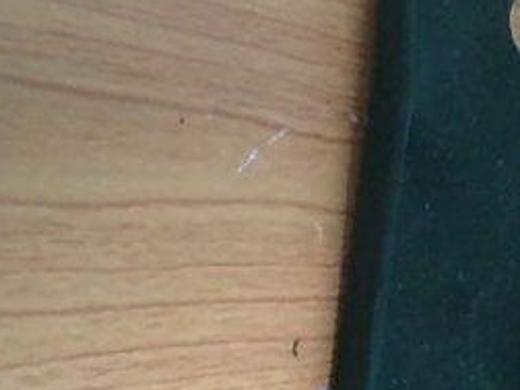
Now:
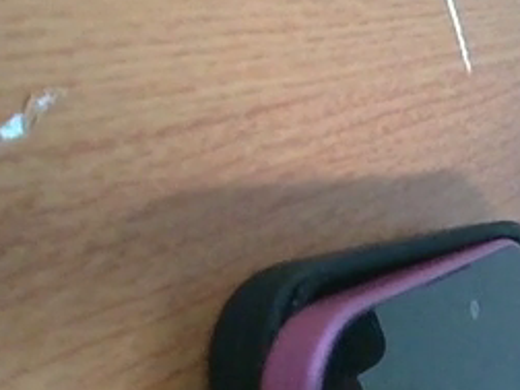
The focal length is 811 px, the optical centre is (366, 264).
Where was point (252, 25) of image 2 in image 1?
out of view
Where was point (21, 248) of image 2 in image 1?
out of view
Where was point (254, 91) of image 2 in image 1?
out of view
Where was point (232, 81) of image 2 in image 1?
out of view
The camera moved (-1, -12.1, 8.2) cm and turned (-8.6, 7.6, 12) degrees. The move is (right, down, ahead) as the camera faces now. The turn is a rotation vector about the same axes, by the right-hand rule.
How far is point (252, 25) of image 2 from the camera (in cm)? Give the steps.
Same point in image 1: out of view, so can't triangulate
Depth by eye ≈ 10.8 cm
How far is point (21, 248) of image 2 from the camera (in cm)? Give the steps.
Same point in image 1: out of view, so can't triangulate
Depth by eye ≈ 8.0 cm
